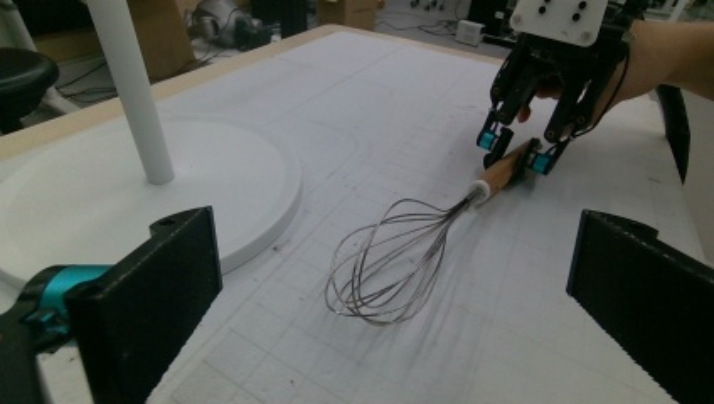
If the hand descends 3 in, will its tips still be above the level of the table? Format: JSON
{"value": true}
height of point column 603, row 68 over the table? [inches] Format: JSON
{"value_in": 4.0}
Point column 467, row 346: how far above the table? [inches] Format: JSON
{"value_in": 0.0}
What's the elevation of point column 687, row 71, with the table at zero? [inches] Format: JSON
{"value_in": 3.5}
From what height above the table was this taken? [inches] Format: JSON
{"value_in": 6.9}
